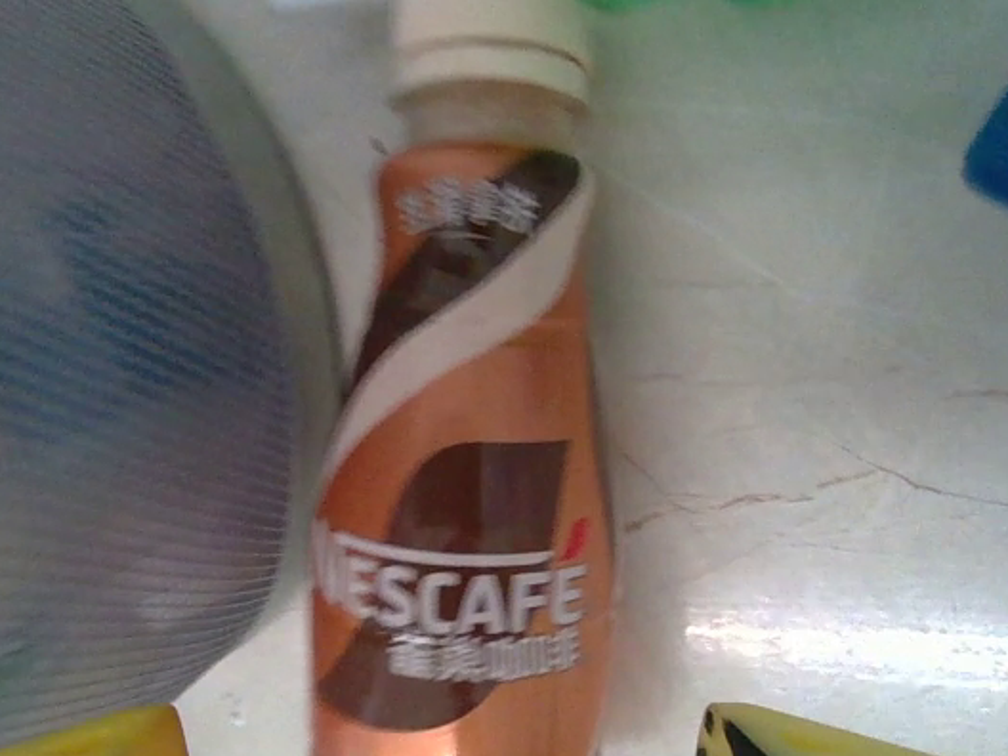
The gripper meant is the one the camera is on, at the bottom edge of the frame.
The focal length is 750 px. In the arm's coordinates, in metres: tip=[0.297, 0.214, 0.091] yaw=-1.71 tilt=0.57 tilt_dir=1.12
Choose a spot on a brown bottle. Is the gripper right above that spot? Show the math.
Brown bottle: at (466, 537)
Going straight down, the gripper lands at: (533, 643)
Gap right in the picture ≈ -0.009 m
Gap up in the picture ≈ 0.017 m
Picture right, in the arm's axes = (cos(yaw), sin(yaw)) = (cos(-1.71), sin(-1.71)) = (-0.139, -0.990)
Picture up, in the arm's axes = (-sin(yaw), cos(yaw)) = (0.990, -0.139)
Move = gap right × picture right + gap up × picture up = -0.009 × (-0.139, -0.990) + 0.017 × (0.990, -0.139) = (0.018, 0.007) m
New position = tip + move = (0.297, 0.214) + (0.018, 0.007) = (0.315, 0.221) m
Distance to move = √(0.018² + 0.007²) = 0.019 m
Lined up (within 0.02 m)? 0.019 < 0.02, so yes
